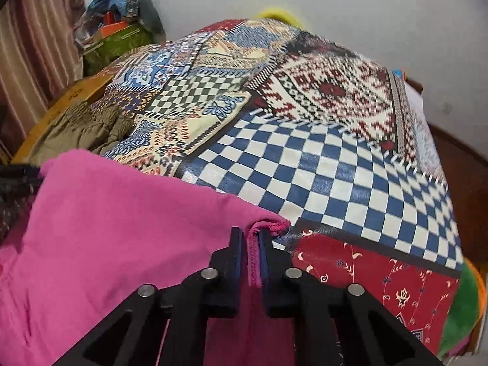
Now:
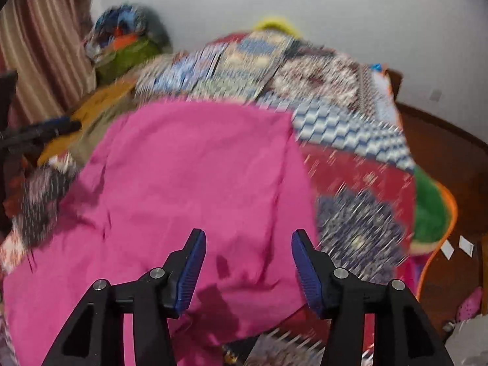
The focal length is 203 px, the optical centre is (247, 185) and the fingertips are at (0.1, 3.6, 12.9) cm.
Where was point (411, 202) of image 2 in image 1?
[444, 319]
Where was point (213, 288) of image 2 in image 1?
out of view
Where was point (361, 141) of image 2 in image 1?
[405, 221]
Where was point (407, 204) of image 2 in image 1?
[439, 323]
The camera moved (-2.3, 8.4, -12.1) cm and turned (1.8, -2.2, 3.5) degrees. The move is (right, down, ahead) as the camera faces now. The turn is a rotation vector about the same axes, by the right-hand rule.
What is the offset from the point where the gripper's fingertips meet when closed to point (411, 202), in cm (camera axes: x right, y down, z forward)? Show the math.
Match in image 1: (444, 319)
Lens distortion: too large to triangulate
Depth by eye ≈ 19.5 cm
Right of the camera ≈ 20.9 cm
Down from the camera ≈ 2.3 cm
From the fingertips = (right, down, depth) - fingertips = (20.9, 2.3, 19.5) - (0.1, 3.6, 12.9) = (20.8, -1.3, 6.6) cm
Would the fingertips close on that exact spot? no
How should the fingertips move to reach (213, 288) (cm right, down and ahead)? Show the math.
Match in image 1: out of view, so can't triangulate
Depth by eye ≈ 15.5 cm
Right of the camera ≈ -2.9 cm
Down from the camera ≈ 8.8 cm
From the fingertips = (right, down, depth) - fingertips = (-2.9, 8.8, 15.5) - (0.1, 3.6, 12.9) = (-3.0, 5.2, 2.6) cm
Would the fingertips close on that exact spot? no
